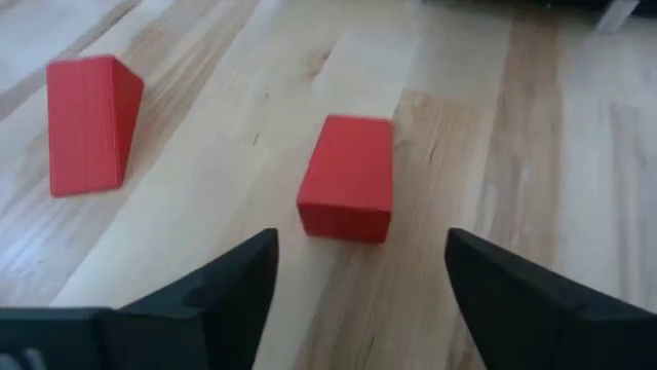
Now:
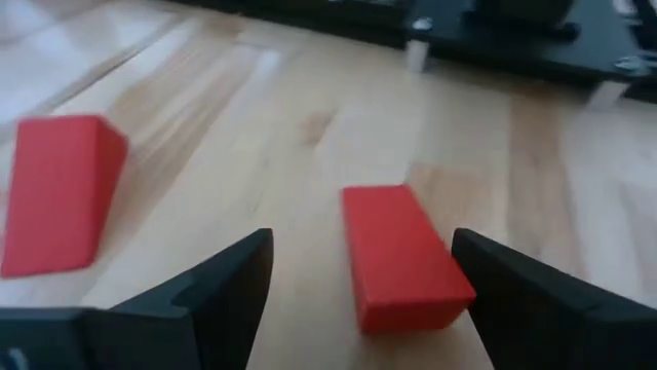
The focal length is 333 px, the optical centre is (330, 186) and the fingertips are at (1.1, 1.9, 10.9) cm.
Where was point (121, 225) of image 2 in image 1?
[142, 156]
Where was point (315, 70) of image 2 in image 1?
[317, 5]
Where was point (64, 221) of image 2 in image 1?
[94, 152]
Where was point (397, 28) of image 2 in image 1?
out of view
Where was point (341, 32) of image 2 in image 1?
out of view
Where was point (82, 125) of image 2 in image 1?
[101, 67]
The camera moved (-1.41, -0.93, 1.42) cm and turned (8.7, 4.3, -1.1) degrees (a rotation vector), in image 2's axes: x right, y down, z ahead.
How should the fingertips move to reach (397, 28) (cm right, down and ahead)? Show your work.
Match in image 1: out of view, so can't triangulate
Estimated depth ≈ 21.9 cm
Right of the camera = (x - centre x) * depth / focal length = (397 - 330) * 21.9 / 333 = 4.4 cm
Down from the camera = (y - centre y) * depth / focal length = (28 - 186) * 21.9 / 333 = -10.4 cm
From the fingertips = (right, down, depth) - fingertips = (4.4, -10.4, 21.9) - (1.1, 1.9, 10.9) = (3.3, -12.3, 11.0) cm
Between the fingers? no
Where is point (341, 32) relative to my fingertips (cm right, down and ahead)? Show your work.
Match in image 1: out of view, so can't triangulate
Estimated depth ≈ 23.6 cm
Right of the camera = (x - centre x) * depth / focal length = (341 - 330) * 23.6 / 333 = 0.8 cm
Down from the camera = (y - centre y) * depth / focal length = (32 - 186) * 23.6 / 333 = -10.9 cm
From the fingertips = (right, down, depth) - fingertips = (0.8, -10.9, 23.6) - (1.1, 1.9, 10.9) = (-0.3, -12.8, 12.7) cm
Between the fingers? no
